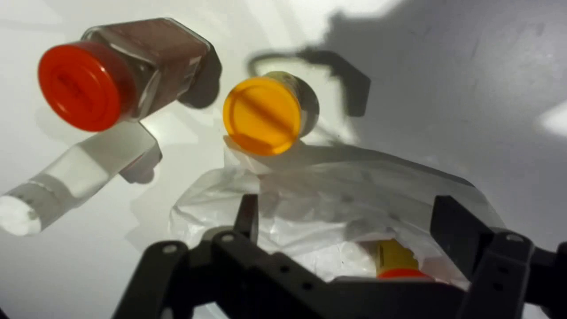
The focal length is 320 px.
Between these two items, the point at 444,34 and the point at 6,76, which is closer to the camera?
the point at 444,34

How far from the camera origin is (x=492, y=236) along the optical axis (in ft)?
0.387

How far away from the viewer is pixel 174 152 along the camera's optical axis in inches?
11.70

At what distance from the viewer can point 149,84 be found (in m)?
0.173

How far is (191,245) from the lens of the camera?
223 mm

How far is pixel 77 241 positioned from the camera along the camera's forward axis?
39.3 cm

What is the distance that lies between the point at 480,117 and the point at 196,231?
21.2 cm

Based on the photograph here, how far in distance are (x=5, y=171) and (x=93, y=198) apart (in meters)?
0.107

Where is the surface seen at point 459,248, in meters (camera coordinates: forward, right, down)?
(0.135, 0.072, 0.036)

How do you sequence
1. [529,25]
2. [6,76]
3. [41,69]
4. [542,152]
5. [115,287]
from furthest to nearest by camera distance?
[115,287]
[6,76]
[542,152]
[529,25]
[41,69]

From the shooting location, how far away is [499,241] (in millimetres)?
113

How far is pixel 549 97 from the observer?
0.213m

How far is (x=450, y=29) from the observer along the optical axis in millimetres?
206

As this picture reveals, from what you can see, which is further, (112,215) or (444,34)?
(112,215)

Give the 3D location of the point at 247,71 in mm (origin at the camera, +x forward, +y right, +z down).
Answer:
(246, -28, -68)

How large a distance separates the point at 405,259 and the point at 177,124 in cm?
21.9

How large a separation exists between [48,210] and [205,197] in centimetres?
9.9

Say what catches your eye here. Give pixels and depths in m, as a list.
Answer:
- red-orange-lidded tub (398, 258): 0.256 m
